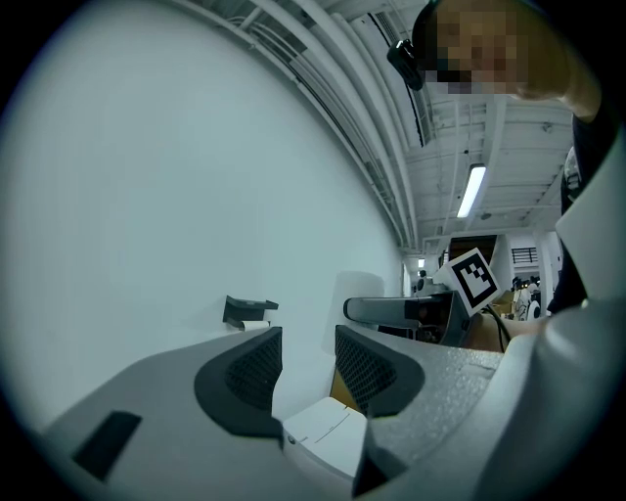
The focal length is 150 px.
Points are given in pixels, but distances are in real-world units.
Going straight from pixel (231, 227) to pixel (366, 263) covers 1.49 m.
As for pixel (231, 227) and pixel (319, 151), the farther away is pixel (319, 151).
Measured point to point, pixel (319, 151) and pixel (415, 201) are 2.45 m apart.
